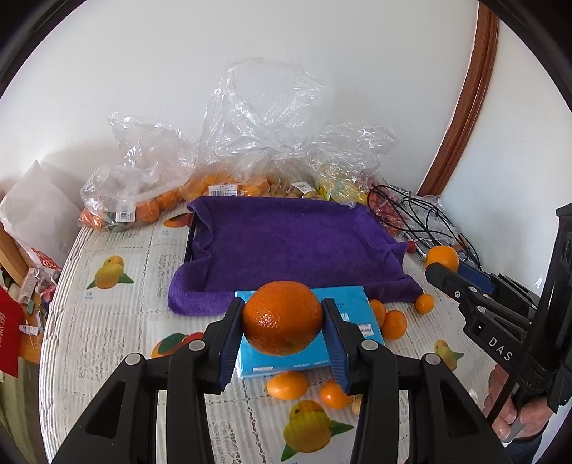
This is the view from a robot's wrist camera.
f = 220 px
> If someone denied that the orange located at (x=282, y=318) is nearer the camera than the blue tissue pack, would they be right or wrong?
wrong
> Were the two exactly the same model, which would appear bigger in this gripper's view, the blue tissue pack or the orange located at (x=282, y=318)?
the orange
